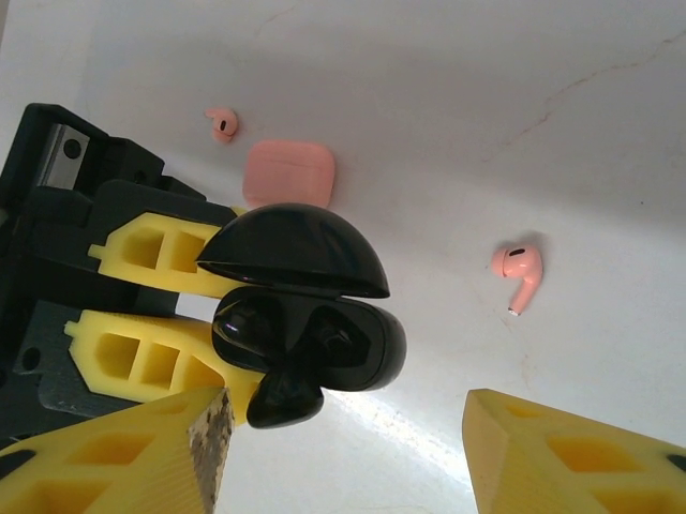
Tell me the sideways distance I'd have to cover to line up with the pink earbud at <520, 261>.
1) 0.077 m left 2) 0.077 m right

2)

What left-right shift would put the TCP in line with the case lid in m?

0.012 m left

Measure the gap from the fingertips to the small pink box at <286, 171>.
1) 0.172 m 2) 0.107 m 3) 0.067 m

1)

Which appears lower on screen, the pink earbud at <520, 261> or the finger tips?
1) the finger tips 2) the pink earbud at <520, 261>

1)

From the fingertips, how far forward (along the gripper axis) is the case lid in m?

0.005 m

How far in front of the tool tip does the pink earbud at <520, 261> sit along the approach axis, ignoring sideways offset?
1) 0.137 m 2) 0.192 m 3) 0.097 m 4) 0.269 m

3)

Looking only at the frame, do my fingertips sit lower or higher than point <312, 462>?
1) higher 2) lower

1)

